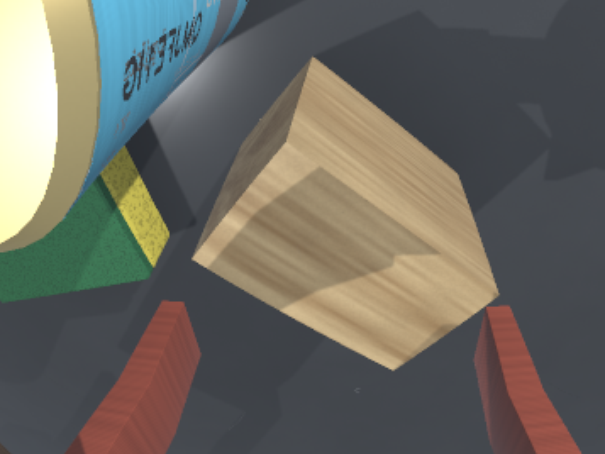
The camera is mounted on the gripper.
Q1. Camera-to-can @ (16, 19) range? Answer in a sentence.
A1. The can @ (16, 19) appears at a camera distance of 4.8 centimeters.

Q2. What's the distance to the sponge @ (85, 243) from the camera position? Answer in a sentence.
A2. In this image, the depth of the sponge @ (85, 243) is roughly 17.7 centimeters.

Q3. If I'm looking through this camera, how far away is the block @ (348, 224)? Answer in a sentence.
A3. The block @ (348, 224) sits 11.2 centimeters from the camera.

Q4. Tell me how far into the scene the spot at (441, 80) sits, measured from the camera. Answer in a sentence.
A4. The depth of the spot at (441, 80) is 15.5 centimeters.

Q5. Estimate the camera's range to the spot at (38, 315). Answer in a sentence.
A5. Relative to the camera, the spot at (38, 315) sits at a depth of 25.8 centimeters.

